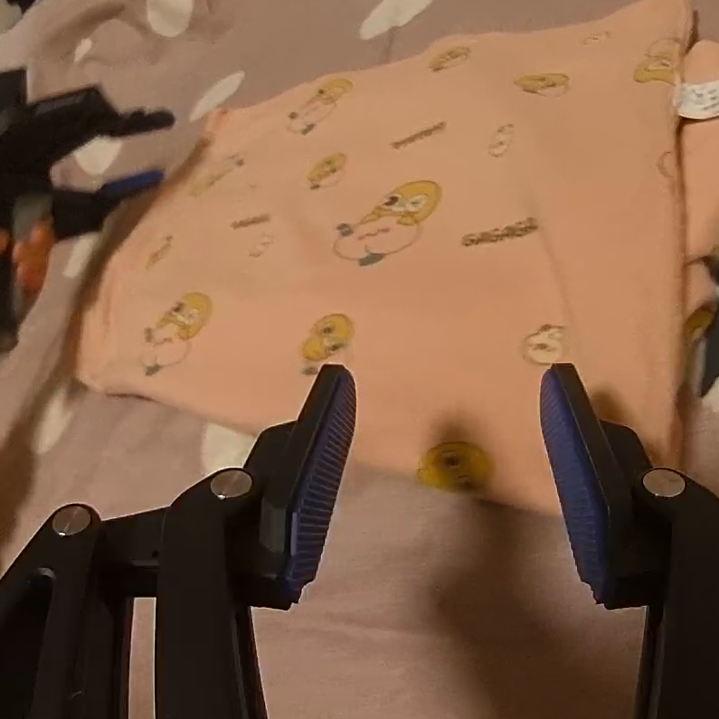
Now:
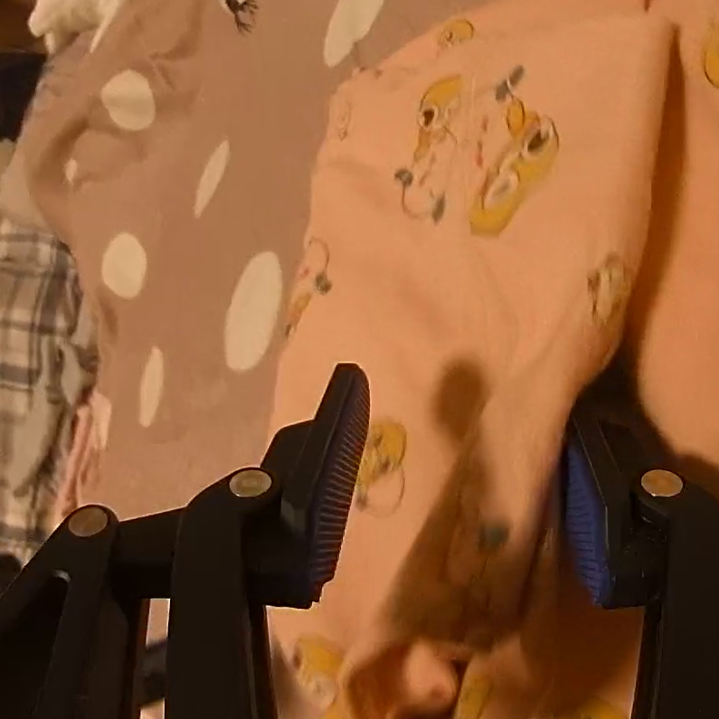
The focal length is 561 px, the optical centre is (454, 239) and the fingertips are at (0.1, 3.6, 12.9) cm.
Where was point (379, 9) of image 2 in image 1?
[420, 11]
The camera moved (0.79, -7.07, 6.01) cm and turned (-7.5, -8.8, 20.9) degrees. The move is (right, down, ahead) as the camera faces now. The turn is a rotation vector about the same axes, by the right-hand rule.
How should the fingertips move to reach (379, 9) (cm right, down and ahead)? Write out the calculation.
In image 1: (420, 11)
Lens distortion: large, but it mostly cancels out here
With the camera's turn undone = (420, 11) rotated by (7.5, 8.8, -20.9) degrees = (408, -62)
Disparity in y = -62 - 9 = -71 px
Pixels from centre = -62 - 239 = -301 px
Depth = (focal length × move down - pixels from centre × move ahead) / disparity = (561 × (-7.07) - (-301) × 6.01) / (-71) = (-3966.27 - (-1809.01)) / (-71) = -2157.26 / (-71) = 30.4 cm
Right of the camera ≈ -4.3 cm
Down from the camera ≈ -13.4 cm
From the fingertips = (right, down, depth) - fingertips = (-4.3, -13.4, 30.4) - (0.1, 3.6, 12.9) = (-4.4, -17.0, 17.5) cm
Would the fingertips close on that exact spot? no
